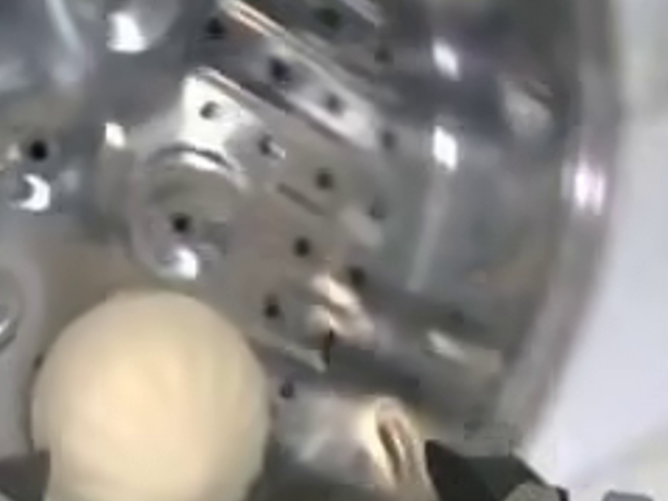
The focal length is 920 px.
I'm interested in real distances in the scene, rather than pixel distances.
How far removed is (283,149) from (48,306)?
90 mm

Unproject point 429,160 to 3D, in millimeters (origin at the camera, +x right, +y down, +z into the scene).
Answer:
(31, -31, 325)

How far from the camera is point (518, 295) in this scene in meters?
0.295

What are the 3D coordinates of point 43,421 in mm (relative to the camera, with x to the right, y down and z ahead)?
(-82, 48, 251)

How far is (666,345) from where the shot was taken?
637 mm

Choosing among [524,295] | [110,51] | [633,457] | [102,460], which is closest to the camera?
[102,460]

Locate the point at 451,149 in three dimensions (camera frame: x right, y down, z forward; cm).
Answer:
(3.8, -3.4, 32.3)

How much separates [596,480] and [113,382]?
1.523ft

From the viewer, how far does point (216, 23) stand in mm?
278

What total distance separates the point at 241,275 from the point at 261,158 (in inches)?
1.52

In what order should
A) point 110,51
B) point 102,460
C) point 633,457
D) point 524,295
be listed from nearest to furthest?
point 102,460 → point 110,51 → point 524,295 → point 633,457

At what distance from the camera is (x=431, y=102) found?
0.322m

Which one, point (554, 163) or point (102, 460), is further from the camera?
point (554, 163)

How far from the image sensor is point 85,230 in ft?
0.884

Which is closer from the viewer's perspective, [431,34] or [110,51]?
[110,51]

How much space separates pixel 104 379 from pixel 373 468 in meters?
0.105

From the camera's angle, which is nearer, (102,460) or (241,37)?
(102,460)

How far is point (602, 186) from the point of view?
0.907 feet

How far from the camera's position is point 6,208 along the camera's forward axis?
0.257 metres

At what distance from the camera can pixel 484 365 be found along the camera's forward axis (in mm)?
300

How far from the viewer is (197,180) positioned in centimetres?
28.5

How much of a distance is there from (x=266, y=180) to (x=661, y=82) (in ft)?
1.167

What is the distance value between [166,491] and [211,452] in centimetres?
1.6
